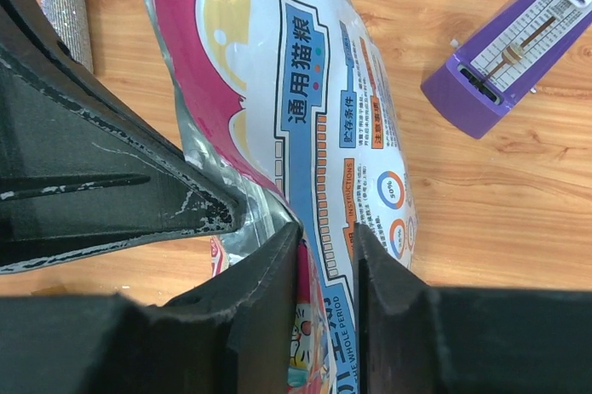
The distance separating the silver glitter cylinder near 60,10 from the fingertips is 0.430 m.
